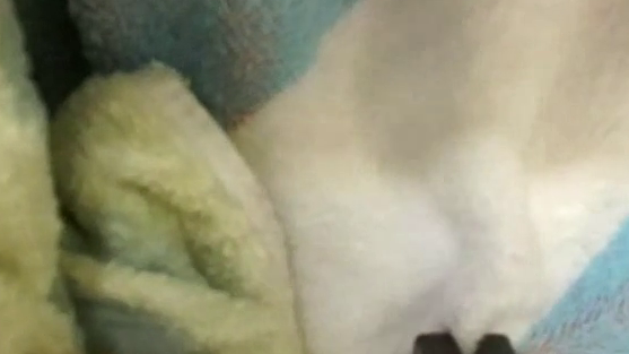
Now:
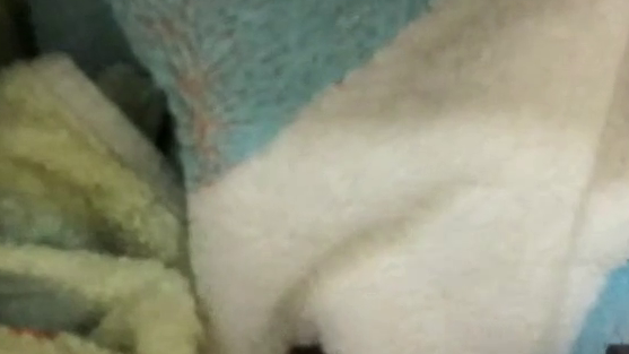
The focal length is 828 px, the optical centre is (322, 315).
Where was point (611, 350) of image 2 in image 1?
moved
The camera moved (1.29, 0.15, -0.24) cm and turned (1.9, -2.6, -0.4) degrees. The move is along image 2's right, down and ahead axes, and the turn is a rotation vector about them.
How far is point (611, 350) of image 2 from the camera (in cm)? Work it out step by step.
In image 1: it moved, so can't triangulate
Depth by eye: about 16.3 cm
